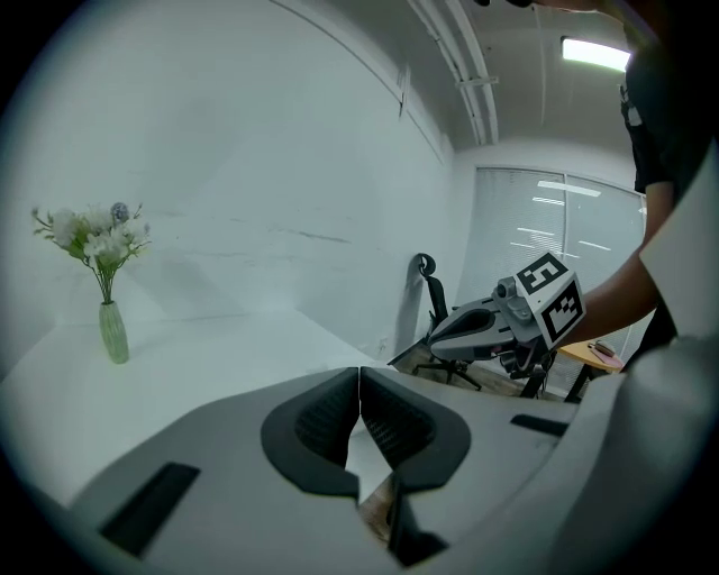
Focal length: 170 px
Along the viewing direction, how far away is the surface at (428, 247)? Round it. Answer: 6 feet.
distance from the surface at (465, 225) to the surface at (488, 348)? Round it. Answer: 8 feet.
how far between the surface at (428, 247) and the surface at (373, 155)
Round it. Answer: 4 feet.
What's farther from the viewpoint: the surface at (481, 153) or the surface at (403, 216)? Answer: The surface at (481, 153).
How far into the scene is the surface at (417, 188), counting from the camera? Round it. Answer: 4 feet.
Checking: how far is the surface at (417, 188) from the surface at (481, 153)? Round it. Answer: 5 feet.
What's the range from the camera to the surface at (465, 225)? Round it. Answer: 7 feet.
